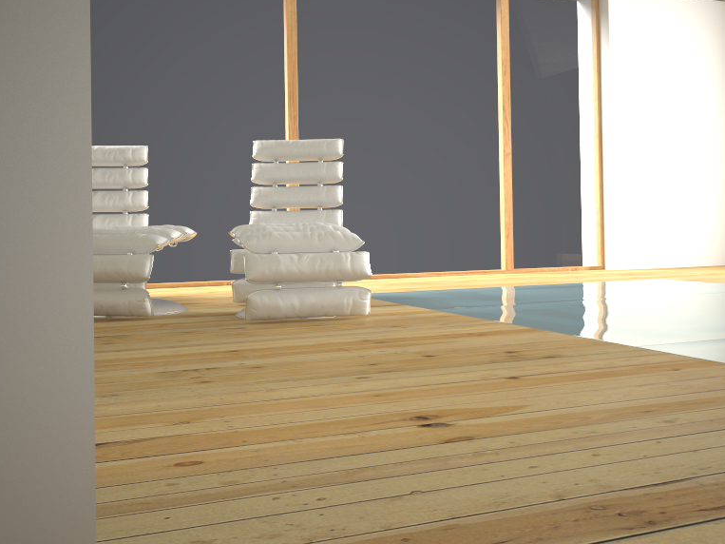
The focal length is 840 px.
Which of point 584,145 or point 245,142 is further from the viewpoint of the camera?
point 584,145

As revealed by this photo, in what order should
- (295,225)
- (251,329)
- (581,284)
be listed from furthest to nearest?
(581,284) > (295,225) > (251,329)

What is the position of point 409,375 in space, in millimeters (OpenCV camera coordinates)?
(129, 284, 2360)

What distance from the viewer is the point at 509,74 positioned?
6990 mm

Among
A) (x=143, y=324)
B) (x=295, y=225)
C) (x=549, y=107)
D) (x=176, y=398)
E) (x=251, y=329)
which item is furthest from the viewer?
(x=549, y=107)

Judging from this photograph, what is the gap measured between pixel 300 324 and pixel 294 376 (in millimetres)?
1238

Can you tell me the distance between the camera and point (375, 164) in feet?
21.6

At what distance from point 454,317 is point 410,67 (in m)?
3.38

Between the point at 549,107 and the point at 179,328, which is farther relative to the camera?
the point at 549,107

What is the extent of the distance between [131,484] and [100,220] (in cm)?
410

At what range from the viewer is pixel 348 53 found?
6441 mm

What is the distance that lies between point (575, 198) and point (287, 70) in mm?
2787

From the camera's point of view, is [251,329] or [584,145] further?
[584,145]

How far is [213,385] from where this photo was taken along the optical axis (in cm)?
225

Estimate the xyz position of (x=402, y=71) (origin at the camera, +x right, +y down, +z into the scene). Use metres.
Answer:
(0.32, -1.59, 6.62)

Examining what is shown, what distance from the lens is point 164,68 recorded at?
19.4ft

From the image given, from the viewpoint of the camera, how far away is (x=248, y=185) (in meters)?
6.18

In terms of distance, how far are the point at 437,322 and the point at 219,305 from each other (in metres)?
1.44

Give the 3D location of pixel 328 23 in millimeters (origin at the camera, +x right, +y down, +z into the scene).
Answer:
(-263, -1909, 6363)

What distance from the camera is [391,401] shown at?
6.60 feet

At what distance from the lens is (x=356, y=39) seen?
646cm

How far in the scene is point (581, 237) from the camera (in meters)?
7.36

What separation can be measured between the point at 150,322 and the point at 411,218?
3.30 meters
